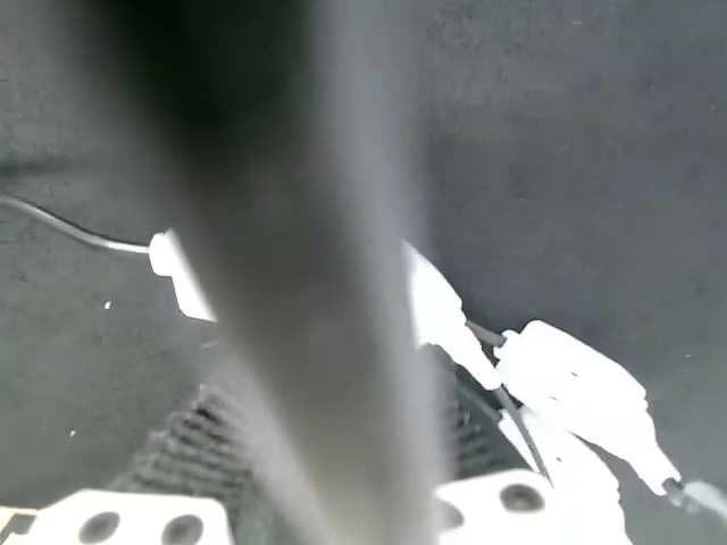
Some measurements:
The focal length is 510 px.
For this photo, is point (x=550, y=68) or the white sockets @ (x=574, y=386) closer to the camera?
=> That would be point (x=550, y=68).
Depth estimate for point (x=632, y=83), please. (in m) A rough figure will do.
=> Roughly 0.17 m from the viewpoint.
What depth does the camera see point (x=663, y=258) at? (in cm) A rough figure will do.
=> It's roughly 20 cm from the lens.
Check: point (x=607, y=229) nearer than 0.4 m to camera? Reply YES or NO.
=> YES.
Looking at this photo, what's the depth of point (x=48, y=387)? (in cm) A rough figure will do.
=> I'd say 19 cm.
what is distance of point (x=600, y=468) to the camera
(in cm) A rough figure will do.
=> It's about 23 cm away.
